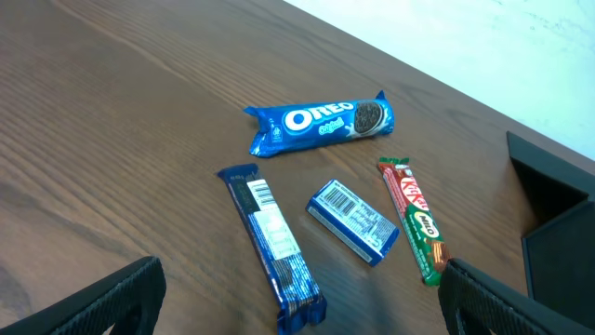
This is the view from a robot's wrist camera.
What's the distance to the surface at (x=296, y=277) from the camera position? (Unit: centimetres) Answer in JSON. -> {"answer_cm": 21}
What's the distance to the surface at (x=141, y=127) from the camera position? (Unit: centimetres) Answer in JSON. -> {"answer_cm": 28}
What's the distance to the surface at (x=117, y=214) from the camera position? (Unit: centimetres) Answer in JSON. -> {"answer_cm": 22}
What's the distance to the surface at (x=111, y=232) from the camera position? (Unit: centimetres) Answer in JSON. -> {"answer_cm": 21}
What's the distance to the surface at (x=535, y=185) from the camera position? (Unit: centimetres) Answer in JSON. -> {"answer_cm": 42}
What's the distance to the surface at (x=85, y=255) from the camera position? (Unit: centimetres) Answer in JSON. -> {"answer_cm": 20}
